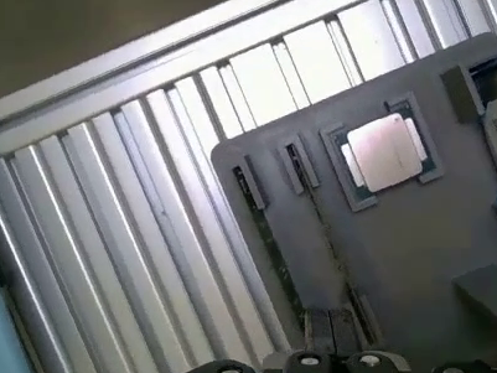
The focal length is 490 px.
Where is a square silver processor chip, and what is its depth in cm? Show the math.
Position in the image: (384, 153)
Opposite edges: (348, 167), (421, 137)
Size in pixels = √((421 − 348)² + (167 − 137)²) = 79 px
Actual size ≈ 5.0 cm
Depth = focal length × actual size / size in pixels = 490 × 5.0 / 79 = 31.0 cm
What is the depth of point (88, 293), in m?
0.337
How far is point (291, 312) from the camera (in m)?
0.327
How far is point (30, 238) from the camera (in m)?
0.336
